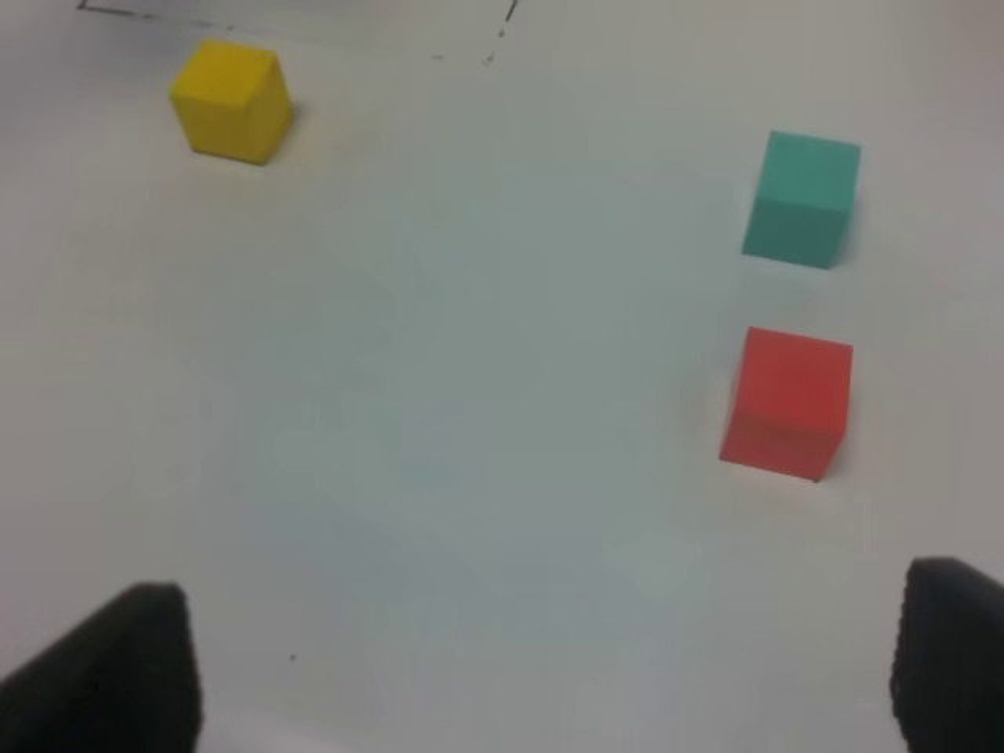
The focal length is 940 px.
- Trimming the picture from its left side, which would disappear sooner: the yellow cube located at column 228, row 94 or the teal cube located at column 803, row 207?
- The yellow cube
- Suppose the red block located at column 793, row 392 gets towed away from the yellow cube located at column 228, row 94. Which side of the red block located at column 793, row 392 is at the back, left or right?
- Left
